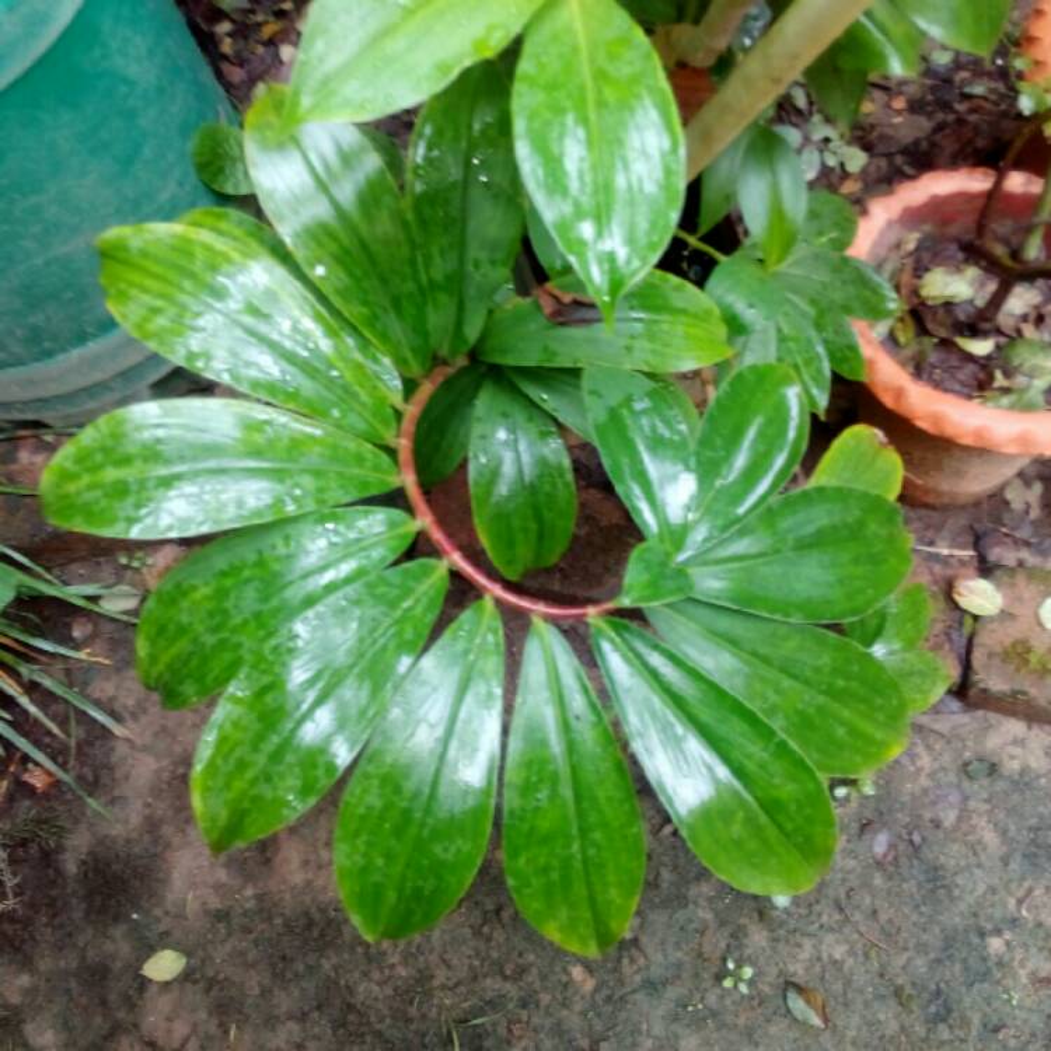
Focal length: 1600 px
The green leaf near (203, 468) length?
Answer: 16.2 centimeters
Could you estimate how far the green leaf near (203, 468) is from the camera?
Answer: 74.7 centimeters
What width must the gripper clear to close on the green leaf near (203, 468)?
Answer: 6.2 centimeters
